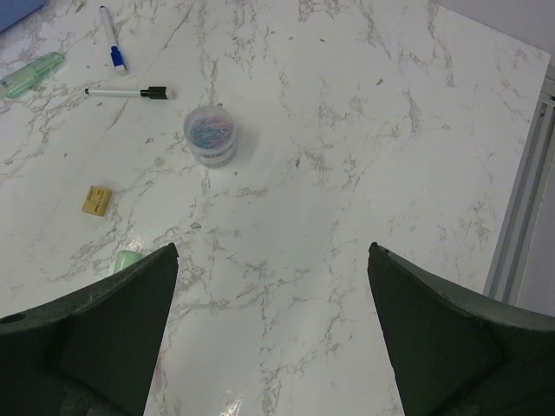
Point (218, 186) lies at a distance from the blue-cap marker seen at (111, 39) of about 0.256 m.
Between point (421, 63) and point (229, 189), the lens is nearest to point (229, 189).
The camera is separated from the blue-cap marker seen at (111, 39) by 0.457 m.
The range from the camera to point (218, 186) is 0.424 m.
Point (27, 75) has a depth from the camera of 0.427 m.
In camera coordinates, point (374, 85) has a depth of 0.478 m.
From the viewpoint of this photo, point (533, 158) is 0.480 m away.
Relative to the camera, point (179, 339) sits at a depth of 0.377 m.
